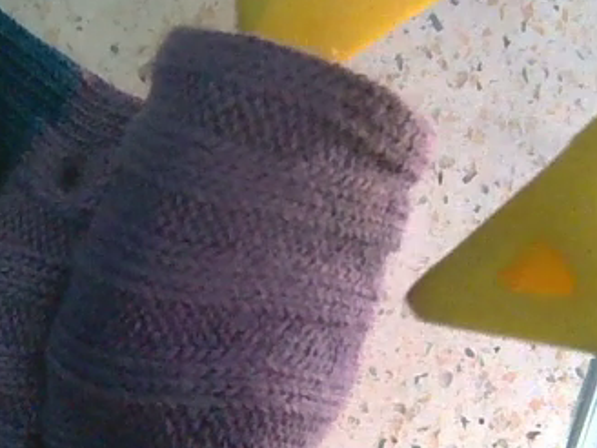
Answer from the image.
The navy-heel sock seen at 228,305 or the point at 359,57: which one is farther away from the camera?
The point at 359,57.
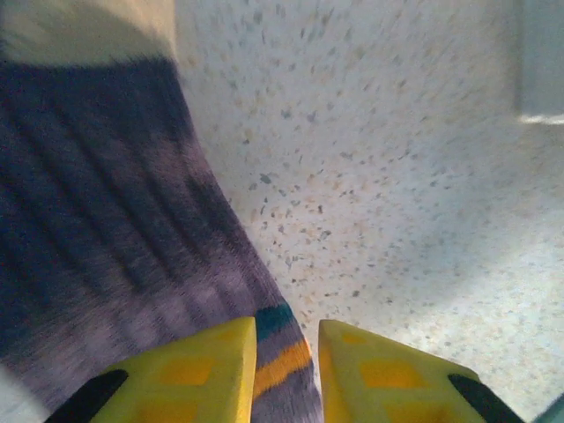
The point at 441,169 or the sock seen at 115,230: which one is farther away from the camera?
The point at 441,169.
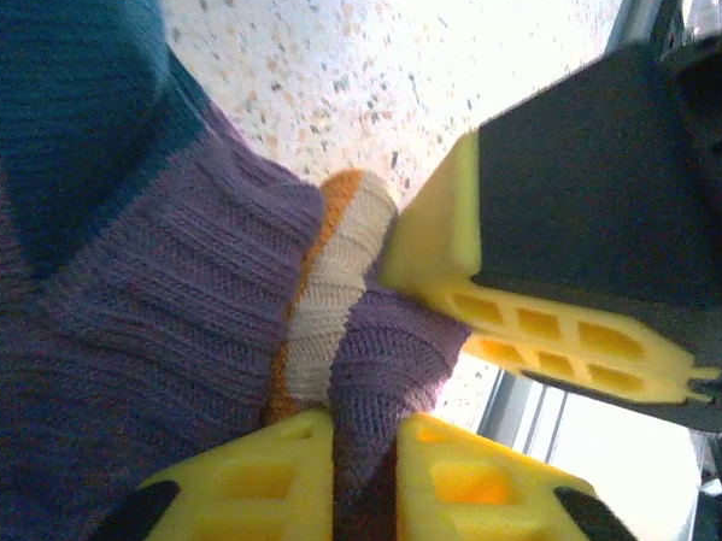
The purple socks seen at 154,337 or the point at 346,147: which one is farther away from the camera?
The point at 346,147.
